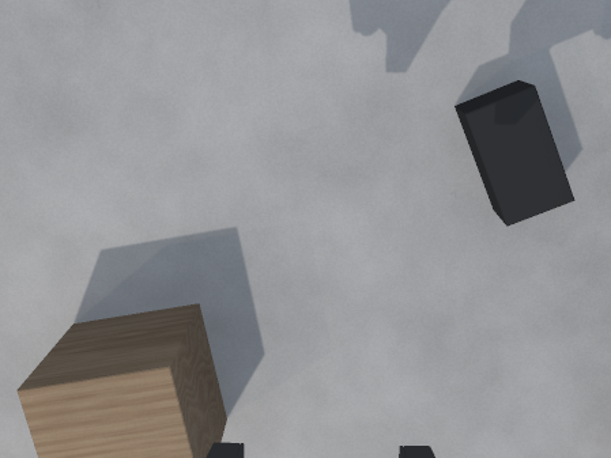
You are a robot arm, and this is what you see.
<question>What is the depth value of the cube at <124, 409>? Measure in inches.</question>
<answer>Around 9 in</answer>
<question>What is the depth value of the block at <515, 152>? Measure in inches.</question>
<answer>Around 9 in</answer>
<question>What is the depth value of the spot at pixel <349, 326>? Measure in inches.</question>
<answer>Around 11 in</answer>
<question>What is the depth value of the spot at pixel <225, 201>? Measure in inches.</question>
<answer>Around 10 in</answer>
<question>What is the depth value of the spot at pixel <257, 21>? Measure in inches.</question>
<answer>Around 9 in</answer>
